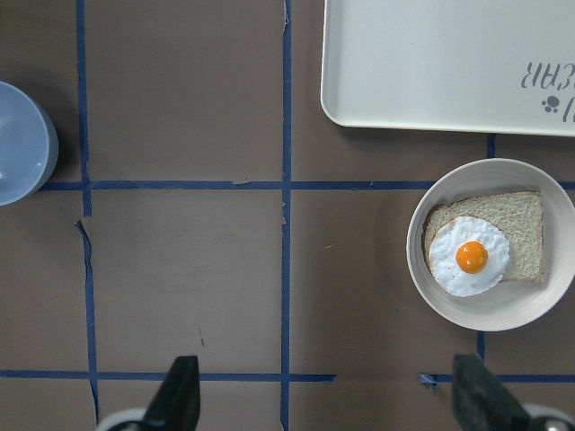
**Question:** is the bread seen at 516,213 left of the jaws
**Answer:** no

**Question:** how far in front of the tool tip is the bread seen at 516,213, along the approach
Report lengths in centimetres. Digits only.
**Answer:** 32.1

